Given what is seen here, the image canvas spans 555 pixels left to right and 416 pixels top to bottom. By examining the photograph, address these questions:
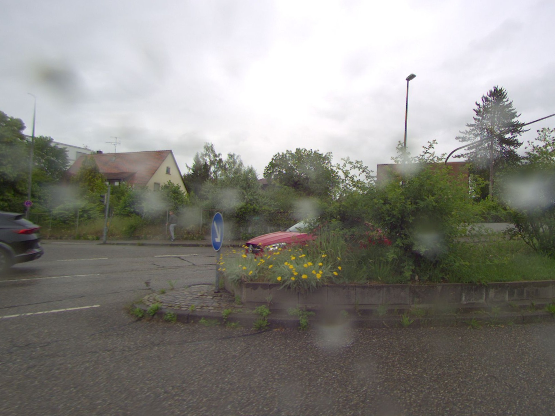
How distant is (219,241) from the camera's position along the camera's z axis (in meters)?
5.34

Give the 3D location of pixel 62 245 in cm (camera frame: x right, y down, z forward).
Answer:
(-539, 92, 885)

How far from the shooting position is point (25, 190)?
30.6m

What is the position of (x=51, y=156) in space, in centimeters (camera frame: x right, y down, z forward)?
(-3763, -818, 5904)

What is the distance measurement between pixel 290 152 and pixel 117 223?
4294cm

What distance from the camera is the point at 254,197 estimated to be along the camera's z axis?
73.4ft

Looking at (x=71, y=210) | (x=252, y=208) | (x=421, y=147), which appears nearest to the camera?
(x=421, y=147)

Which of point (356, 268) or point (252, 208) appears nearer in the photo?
point (356, 268)

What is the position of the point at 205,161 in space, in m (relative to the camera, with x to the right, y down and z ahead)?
(-14.26, -8.84, 68.75)

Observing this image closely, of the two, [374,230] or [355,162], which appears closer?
[374,230]

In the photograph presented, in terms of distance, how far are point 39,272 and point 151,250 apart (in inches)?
207

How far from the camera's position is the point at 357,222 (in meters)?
6.47

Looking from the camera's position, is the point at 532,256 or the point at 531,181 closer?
the point at 532,256

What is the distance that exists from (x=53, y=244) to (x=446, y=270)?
880 cm

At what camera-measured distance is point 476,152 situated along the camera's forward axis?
158 ft

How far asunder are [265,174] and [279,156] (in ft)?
13.7

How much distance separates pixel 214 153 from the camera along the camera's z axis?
244ft

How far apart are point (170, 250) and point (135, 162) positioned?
1527 inches

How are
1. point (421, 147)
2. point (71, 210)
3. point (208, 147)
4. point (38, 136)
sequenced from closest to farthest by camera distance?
point (421, 147) < point (71, 210) < point (38, 136) < point (208, 147)

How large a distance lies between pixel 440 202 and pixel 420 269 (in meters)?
1.15

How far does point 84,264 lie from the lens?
31.8 feet

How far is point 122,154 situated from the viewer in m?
51.8

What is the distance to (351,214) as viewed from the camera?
20.8 ft
